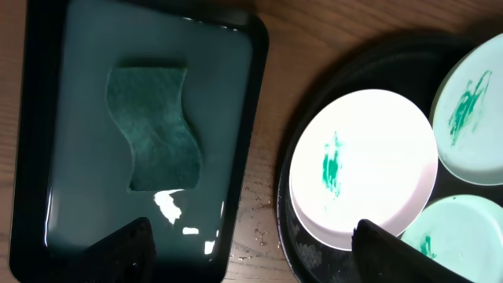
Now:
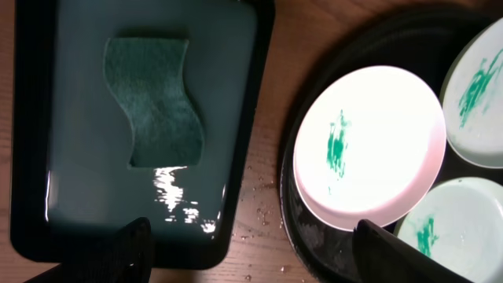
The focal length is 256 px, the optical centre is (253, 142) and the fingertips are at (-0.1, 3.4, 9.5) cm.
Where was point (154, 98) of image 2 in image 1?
[154, 123]
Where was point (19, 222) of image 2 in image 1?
[18, 247]
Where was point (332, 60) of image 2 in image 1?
[325, 84]
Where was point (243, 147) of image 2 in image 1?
[240, 169]
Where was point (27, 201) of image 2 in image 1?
[28, 226]
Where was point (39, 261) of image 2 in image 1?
out of view
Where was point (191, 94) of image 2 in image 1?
[189, 119]
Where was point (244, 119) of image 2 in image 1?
[241, 142]
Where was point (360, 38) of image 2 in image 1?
[351, 63]
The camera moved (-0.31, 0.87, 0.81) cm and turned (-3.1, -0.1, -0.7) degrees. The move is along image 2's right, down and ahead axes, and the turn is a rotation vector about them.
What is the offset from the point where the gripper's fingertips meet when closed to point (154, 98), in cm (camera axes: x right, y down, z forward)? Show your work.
Match in image 1: (154, 123)
Lens distortion: small, but there's too little parallax to triangulate reliably
Estimated depth ≈ 23.0 cm
Right of the camera = (x − centre x) × depth / focal length = (154 − 253) × 23.0 / 256 = -8.9 cm
Down from the camera = (y − centre y) × depth / focal length = (98 − 142) × 23.0 / 256 = -4.0 cm
Offset = (right, down, depth) − fingertips = (-8.9, -4.0, 23.0) − (-0.1, 3.4, 9.5) = (-8.8, -7.4, 13.5) cm
If I closed now, would that point be between the fingertips? no
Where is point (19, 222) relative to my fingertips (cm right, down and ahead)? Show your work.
Match in image 1: (18, 247)
Lens distortion: small
Without the rotation = (18, 247) rotated by (3.1, 0.1, 0.7) degrees = (22, 228)
Parallax in y = 228 − 222 = 6 px, too small to triangulate
Estimated depth ≈ 23.3 cm
Right of the camera ≈ -21.6 cm
Down from the camera ≈ 7.4 cm
Offset = (right, down, depth) − fingertips = (-21.6, 7.4, 23.3) − (-0.1, 3.4, 9.5) = (-21.5, 4.0, 13.8) cm
If I closed now, would that point be between the fingertips? no
